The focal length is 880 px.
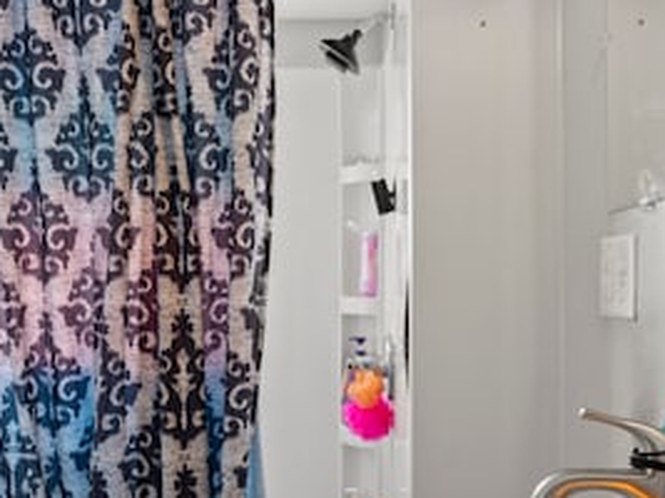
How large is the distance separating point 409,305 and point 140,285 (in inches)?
22.0

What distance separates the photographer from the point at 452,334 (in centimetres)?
181

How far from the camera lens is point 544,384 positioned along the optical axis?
1.80 metres

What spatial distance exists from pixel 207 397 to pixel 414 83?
0.77 meters

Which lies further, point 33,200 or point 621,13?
point 33,200

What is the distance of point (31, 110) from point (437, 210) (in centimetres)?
86

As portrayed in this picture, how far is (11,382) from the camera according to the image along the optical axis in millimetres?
1781

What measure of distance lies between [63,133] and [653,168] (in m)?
1.15

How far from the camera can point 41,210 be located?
1800 mm

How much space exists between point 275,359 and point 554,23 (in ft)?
4.69

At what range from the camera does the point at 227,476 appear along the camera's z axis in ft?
5.81

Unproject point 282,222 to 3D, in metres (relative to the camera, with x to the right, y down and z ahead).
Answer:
(-0.16, -0.08, 2.83)

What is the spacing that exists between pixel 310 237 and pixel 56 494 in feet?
4.17

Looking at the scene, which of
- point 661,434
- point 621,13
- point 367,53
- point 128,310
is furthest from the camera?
point 367,53

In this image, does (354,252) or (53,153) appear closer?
(53,153)

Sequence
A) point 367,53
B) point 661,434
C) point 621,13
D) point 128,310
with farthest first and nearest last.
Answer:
point 367,53 > point 128,310 > point 621,13 > point 661,434

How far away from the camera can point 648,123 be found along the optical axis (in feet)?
4.24

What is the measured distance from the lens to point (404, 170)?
2.03m

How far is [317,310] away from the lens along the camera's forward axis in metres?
2.82

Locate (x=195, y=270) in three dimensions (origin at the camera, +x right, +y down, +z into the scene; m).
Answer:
(-0.28, 0.04, 1.81)

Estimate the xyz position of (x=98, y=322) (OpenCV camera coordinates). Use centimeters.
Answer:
(-48, 15, 179)

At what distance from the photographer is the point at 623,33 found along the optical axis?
1385 millimetres
